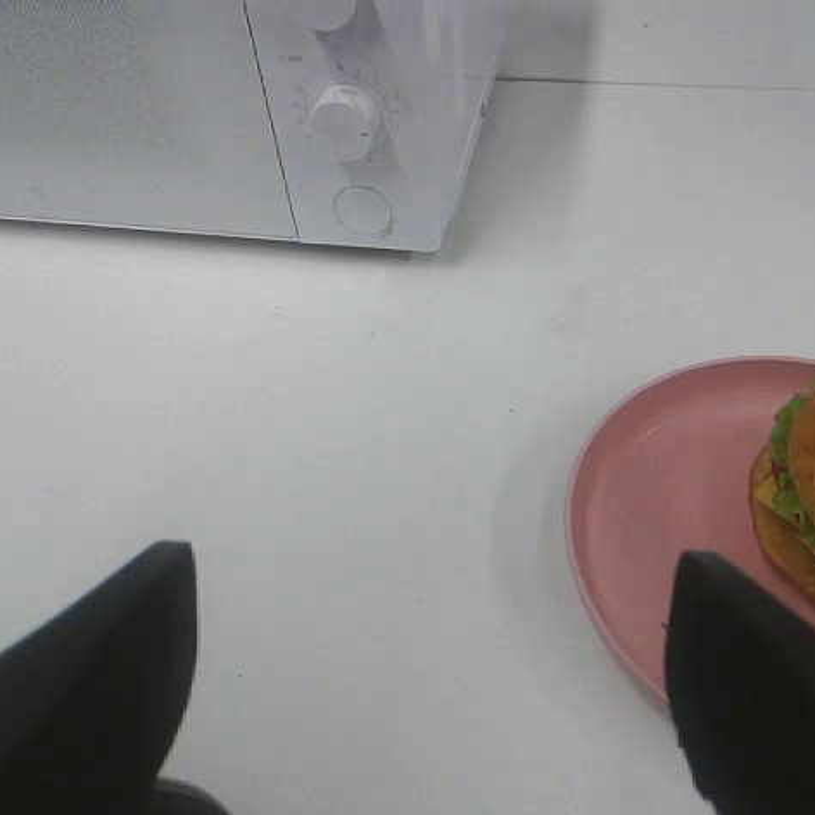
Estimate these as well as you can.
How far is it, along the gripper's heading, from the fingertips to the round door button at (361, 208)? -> 42.2 centimeters
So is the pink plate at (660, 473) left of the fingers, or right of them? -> right
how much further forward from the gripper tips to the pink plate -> 27.3 centimeters
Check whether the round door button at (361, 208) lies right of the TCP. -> no
